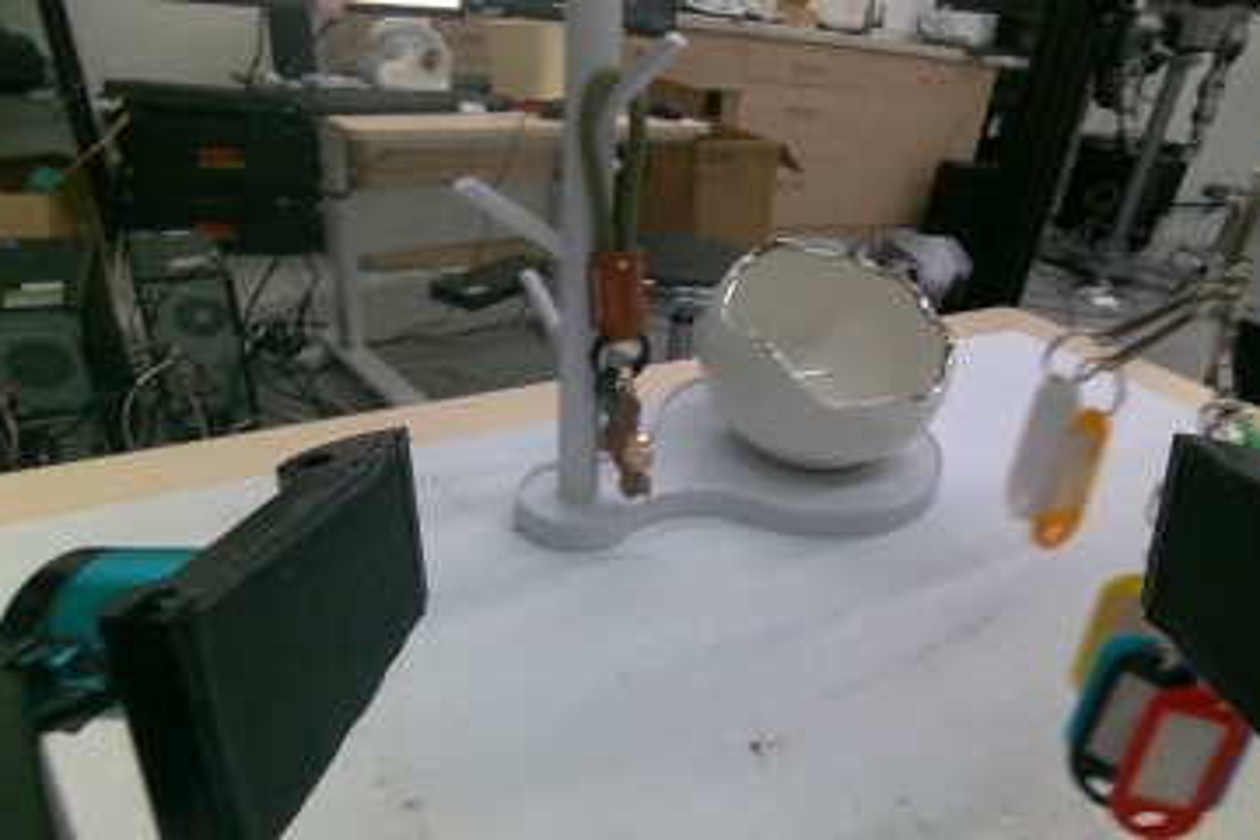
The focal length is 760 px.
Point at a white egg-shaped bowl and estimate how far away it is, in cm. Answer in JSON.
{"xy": [824, 341], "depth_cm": 46.2}
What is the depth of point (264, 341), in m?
1.800
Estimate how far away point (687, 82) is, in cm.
261.3
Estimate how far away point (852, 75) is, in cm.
296.1
